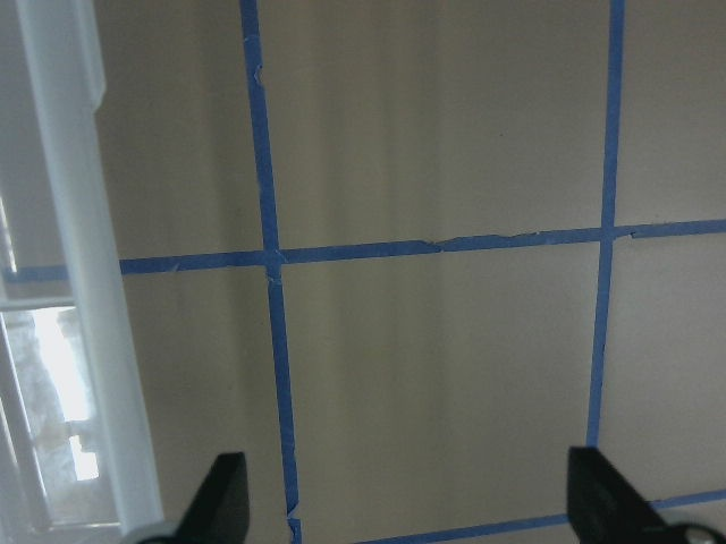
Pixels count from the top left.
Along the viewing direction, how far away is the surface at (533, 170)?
36 centimeters
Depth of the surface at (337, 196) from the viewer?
35 centimeters
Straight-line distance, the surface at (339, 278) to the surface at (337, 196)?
6 centimeters
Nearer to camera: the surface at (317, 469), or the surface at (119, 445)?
the surface at (119, 445)
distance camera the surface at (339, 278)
36 centimeters
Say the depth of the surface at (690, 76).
36 centimeters
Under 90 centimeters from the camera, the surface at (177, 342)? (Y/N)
Y
